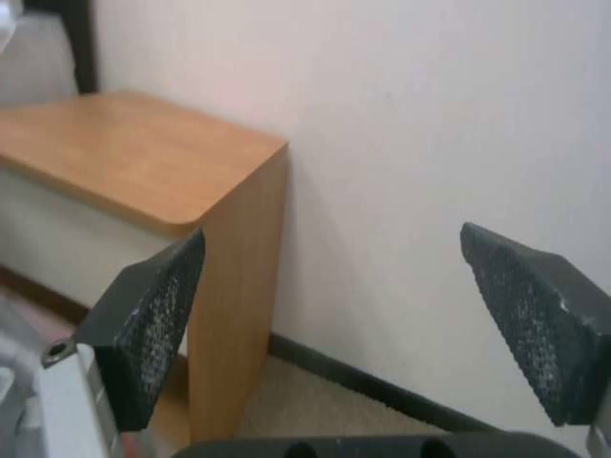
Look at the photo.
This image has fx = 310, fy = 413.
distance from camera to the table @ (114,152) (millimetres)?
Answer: 439 mm
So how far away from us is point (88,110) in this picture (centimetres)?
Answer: 53.6 cm
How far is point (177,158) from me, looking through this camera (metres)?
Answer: 0.467 m
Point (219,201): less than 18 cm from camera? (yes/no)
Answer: no
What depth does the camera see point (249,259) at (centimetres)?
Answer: 55.2 cm
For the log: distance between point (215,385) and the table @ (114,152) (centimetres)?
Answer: 31.5 cm
